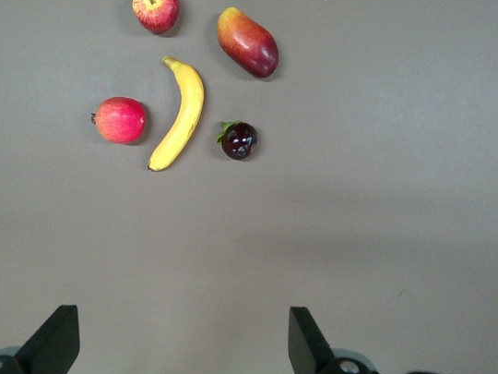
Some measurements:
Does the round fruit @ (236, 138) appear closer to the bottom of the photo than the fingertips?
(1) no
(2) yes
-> (1) no
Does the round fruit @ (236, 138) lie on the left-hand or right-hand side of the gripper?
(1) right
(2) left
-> (1) right
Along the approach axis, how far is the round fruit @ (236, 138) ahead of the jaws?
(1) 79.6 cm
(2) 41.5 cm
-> (2) 41.5 cm
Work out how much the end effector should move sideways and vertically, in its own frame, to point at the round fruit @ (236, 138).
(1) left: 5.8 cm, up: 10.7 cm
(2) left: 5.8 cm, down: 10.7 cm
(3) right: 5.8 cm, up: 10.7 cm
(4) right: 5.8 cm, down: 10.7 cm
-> (3) right: 5.8 cm, up: 10.7 cm
